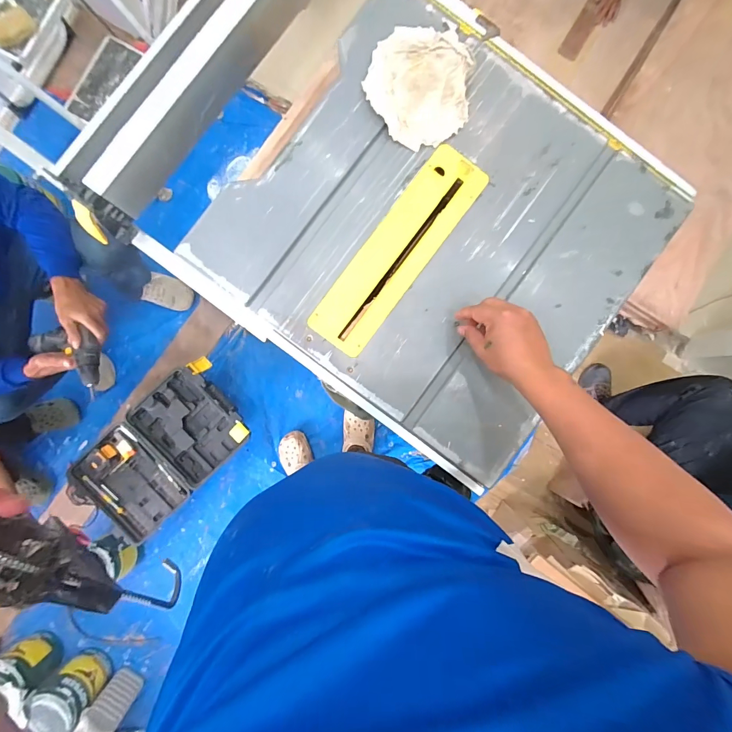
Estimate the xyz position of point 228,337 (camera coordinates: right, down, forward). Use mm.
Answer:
(-521, -107, 1381)

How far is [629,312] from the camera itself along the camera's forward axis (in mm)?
1374

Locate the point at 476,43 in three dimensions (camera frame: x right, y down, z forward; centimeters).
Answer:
(17.4, -51.0, 57.4)

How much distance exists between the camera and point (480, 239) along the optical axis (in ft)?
1.849

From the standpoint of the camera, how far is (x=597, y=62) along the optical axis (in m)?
1.322

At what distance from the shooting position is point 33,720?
1146 mm

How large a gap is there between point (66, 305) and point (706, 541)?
1.145 m

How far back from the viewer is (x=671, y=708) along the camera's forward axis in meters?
0.135

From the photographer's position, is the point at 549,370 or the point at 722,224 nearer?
the point at 549,370

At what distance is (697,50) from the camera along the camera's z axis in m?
1.327

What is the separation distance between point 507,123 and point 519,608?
0.636m

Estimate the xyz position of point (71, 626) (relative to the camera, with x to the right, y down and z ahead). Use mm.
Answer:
(-1109, 981, 1366)

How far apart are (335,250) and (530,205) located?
0.311 m

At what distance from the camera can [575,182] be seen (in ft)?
1.872

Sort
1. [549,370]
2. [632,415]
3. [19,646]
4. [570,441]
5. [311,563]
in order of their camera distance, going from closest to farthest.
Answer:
[311,563]
[570,441]
[549,370]
[632,415]
[19,646]

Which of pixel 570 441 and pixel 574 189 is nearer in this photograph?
pixel 570 441

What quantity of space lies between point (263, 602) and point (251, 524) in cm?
10.2

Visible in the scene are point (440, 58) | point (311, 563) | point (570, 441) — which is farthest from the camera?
point (440, 58)

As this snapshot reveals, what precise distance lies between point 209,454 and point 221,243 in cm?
86.4

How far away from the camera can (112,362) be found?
134.8cm

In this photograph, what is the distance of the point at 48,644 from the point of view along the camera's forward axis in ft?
4.332

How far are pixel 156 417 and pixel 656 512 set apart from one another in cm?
126.7

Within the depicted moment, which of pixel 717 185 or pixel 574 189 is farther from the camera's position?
pixel 717 185
